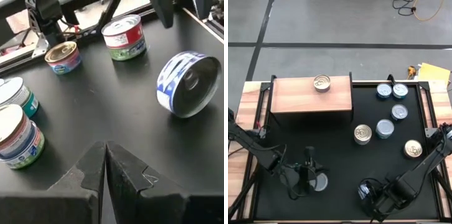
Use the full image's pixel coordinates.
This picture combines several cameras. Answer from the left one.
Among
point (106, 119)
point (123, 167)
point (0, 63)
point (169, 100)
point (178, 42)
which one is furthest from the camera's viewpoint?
point (0, 63)

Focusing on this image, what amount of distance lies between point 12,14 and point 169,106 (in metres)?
0.851

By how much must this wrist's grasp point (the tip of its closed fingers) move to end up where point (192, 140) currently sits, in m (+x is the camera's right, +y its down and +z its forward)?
(0.108, 0.017, 0.169)

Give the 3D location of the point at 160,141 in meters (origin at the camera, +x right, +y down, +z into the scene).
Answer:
(0.066, 0.041, 0.290)

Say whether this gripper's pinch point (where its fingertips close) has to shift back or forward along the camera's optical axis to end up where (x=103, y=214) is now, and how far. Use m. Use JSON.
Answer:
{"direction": "forward", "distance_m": 0.132}

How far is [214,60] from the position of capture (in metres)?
0.263

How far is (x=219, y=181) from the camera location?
0.235 metres

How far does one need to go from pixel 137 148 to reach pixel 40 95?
28.2 centimetres

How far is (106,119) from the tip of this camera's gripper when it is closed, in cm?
23.9

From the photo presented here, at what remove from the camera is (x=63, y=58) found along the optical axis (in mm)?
468

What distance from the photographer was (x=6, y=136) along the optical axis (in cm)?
27.8

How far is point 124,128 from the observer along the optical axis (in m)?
0.323

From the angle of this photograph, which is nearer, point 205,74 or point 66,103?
point 205,74

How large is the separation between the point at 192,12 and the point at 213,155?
393mm

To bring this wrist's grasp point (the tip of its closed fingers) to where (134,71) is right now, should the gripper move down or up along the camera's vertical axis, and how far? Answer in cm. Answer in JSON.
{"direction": "up", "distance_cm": 10.1}

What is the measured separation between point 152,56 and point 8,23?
3.819m

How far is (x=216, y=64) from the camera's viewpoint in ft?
0.884

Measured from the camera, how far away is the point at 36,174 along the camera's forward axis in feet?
1.010

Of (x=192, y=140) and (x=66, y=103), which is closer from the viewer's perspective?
(x=192, y=140)

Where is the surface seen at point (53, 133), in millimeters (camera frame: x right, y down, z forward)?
(-107, 40, 360)

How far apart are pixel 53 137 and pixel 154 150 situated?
176mm

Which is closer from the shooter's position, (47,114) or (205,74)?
(205,74)

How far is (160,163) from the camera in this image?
26.7cm

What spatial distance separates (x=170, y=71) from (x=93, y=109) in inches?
6.41

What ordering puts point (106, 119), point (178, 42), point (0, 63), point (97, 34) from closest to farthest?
point (106, 119) < point (178, 42) < point (97, 34) < point (0, 63)

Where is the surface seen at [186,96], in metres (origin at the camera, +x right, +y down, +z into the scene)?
(0.101, -0.022, 0.292)

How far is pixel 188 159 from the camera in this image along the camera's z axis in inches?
10.35
